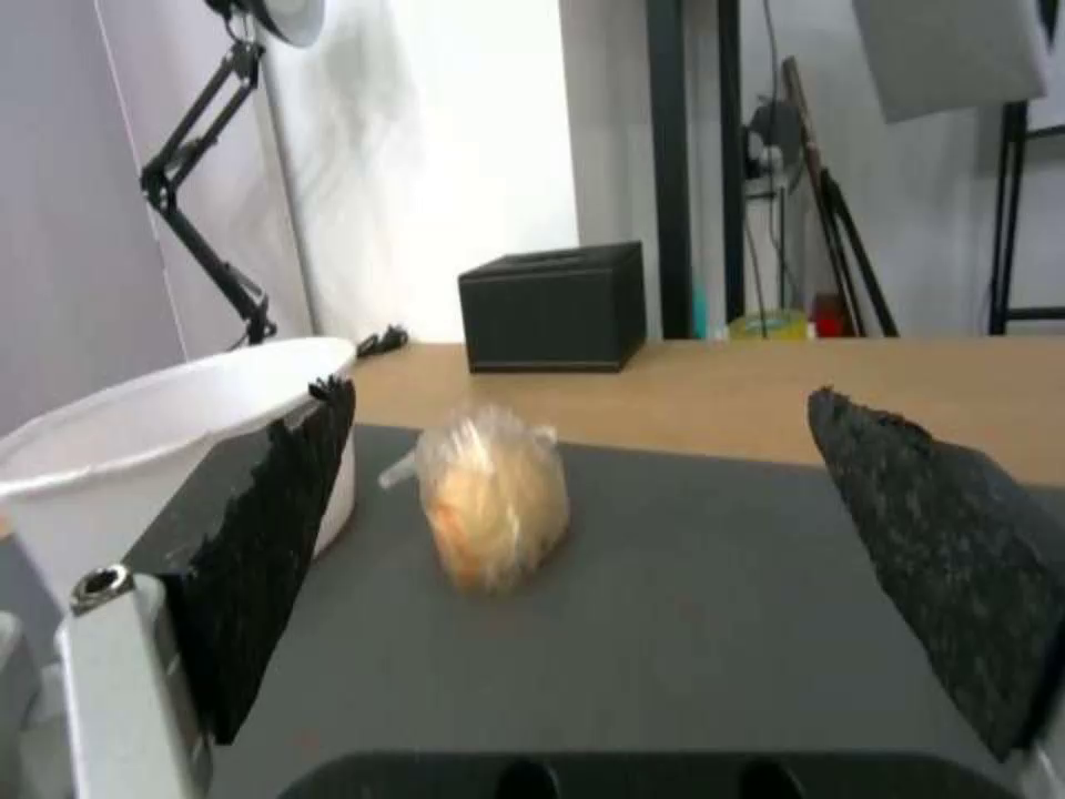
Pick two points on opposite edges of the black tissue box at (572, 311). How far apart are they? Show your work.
Physical span ≈ 22.1 cm
Edge pixels: (464, 322), (643, 305)
Span in the image = sqrt((643 - 464)^2 + (322 - 305)^2) = 180 px
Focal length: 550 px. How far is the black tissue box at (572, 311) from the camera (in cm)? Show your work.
Depth = focal length * physical span / span in the image = 550 * 22.1 / 180 = 67.5 cm
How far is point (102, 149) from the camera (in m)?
1.031
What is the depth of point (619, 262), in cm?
59.3
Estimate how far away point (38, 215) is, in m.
0.938
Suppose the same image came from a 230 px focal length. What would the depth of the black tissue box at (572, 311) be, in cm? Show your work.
Depth = focal length * physical span / span in the image = 230 * 22.1 / 180 = 28.2 cm
